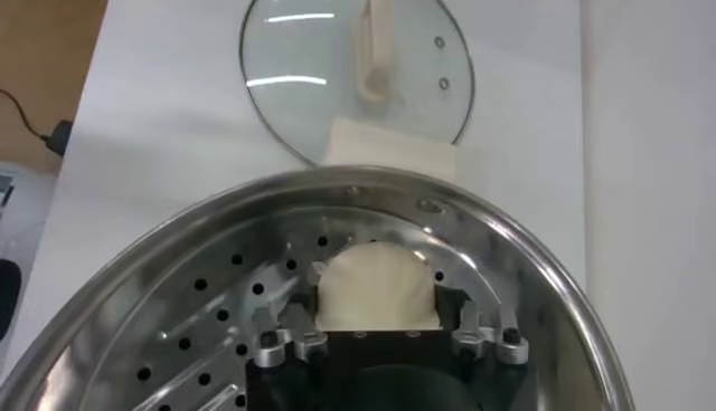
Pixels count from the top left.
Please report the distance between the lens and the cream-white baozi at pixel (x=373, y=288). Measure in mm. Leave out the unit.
222
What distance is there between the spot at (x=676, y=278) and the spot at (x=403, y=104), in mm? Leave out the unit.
349
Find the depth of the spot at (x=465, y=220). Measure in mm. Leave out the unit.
233
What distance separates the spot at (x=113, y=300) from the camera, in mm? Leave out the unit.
202
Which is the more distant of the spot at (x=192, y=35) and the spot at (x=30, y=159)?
spot at (x=30, y=159)
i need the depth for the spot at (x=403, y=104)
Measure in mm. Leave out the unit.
444
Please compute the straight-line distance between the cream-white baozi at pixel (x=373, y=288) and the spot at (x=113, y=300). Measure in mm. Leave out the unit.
146
